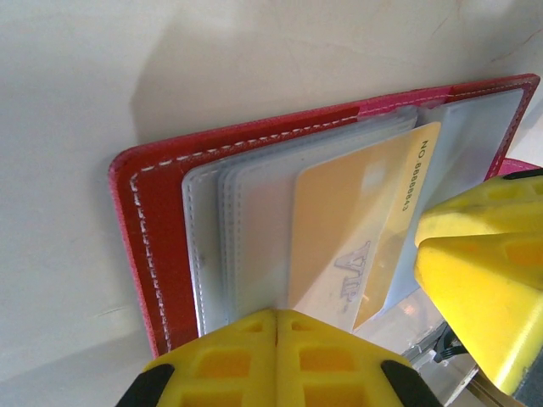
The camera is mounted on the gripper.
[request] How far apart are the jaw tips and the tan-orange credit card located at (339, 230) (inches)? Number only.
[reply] 1.3
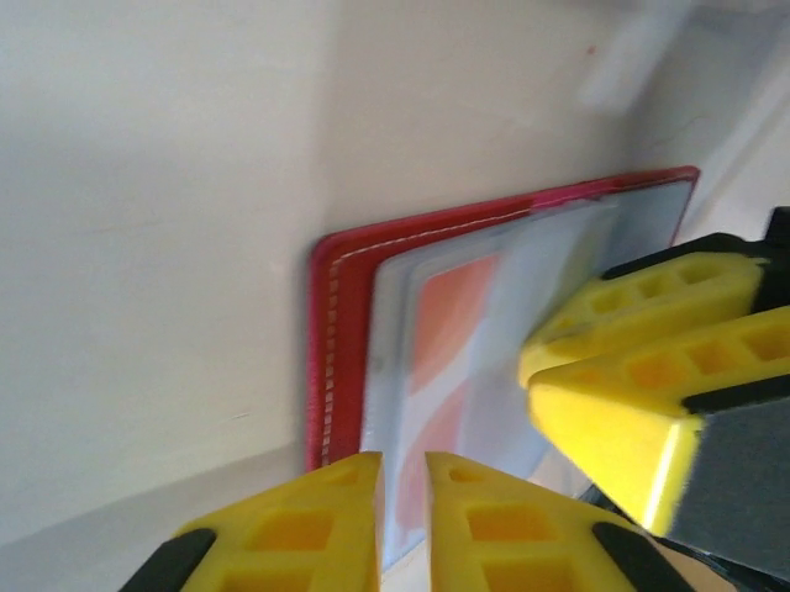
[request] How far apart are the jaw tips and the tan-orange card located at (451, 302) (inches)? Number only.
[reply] 1.5
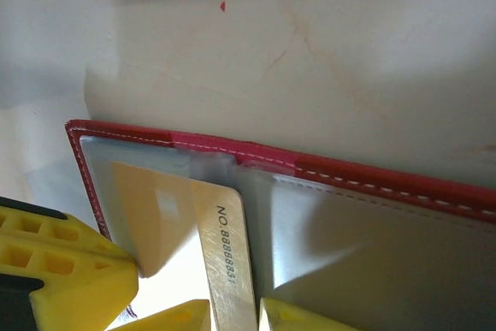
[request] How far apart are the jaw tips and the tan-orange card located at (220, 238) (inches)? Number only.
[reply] 0.9
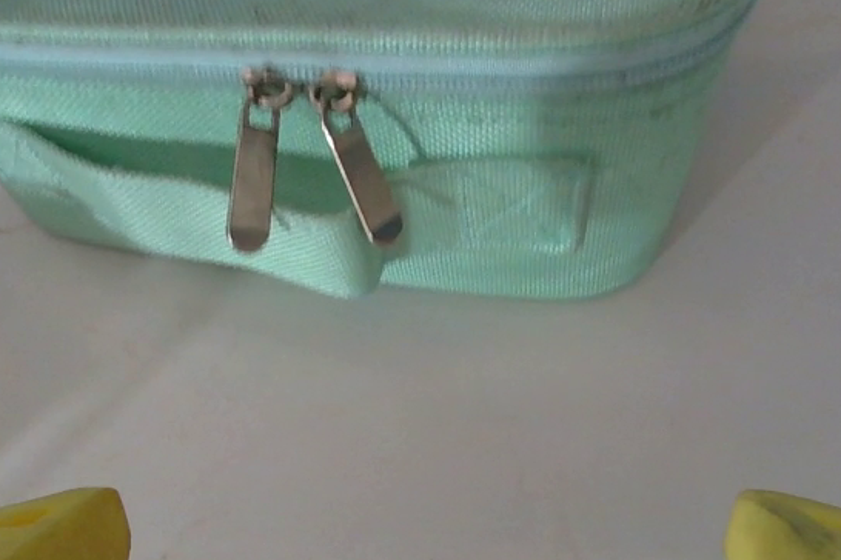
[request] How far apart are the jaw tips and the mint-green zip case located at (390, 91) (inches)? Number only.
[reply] 3.7
